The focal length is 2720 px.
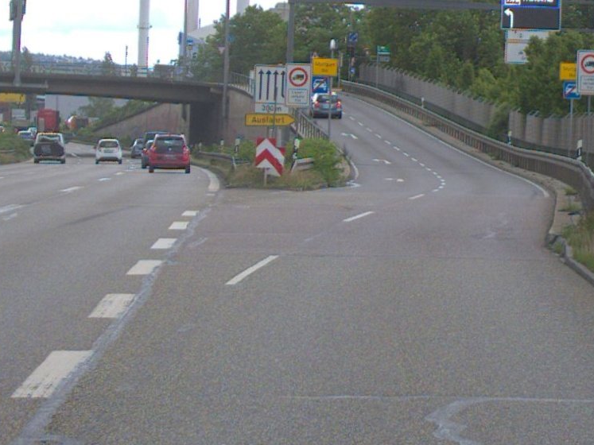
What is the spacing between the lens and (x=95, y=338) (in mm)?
18773

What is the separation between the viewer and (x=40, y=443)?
1263 centimetres

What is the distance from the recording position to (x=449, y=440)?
1287 cm

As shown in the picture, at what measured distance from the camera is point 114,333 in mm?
19447

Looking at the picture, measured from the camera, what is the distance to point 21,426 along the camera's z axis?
526 inches

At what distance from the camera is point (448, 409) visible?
14438 mm

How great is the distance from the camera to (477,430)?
44.1 ft

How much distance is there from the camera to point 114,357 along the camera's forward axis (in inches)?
683
